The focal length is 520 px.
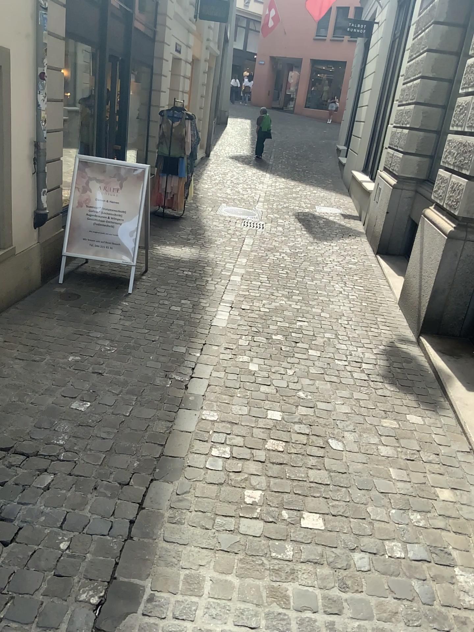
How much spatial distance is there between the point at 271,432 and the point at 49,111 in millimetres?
3052

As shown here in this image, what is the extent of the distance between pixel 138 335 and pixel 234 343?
28.3 inches

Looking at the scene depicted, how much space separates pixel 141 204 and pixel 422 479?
3.33 metres

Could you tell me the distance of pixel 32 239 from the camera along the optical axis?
163 inches

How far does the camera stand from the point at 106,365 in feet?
10.9

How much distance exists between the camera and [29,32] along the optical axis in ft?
11.8

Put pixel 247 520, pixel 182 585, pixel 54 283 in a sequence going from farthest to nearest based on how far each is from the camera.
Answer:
pixel 54 283 > pixel 247 520 > pixel 182 585

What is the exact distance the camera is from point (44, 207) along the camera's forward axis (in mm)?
4301

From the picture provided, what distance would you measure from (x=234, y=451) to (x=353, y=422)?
802 millimetres

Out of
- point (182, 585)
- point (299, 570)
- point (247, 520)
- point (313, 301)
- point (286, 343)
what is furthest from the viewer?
point (313, 301)

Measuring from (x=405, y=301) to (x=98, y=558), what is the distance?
11.7ft

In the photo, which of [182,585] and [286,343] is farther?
[286,343]

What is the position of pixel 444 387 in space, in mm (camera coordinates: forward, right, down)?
(3625, 1440, 543)

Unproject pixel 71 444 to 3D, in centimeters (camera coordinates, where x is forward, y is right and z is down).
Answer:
(251, -79, 65)

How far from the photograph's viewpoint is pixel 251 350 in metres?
3.88

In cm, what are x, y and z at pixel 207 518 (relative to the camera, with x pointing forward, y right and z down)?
(219, -12, 87)

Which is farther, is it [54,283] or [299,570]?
[54,283]

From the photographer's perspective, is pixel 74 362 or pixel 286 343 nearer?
pixel 74 362

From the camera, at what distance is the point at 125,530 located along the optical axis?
6.77ft

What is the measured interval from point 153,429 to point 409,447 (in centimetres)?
140

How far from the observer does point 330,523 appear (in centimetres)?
225

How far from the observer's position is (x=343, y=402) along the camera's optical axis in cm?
328

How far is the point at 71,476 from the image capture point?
230 centimetres
